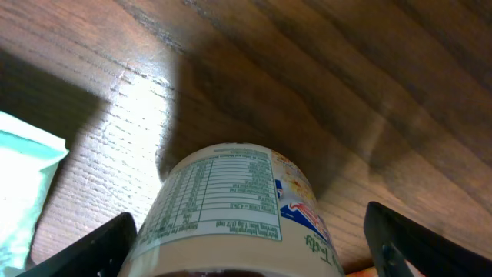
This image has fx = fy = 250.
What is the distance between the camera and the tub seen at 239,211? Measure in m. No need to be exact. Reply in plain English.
Relative to the camera, the tub seen at 239,211 sits at a depth of 0.07 m.

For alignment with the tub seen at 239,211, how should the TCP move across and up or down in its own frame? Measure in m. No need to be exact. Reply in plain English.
You point straight at the tub seen at 239,211 after moving 0.00 m to the left and 0.03 m up.

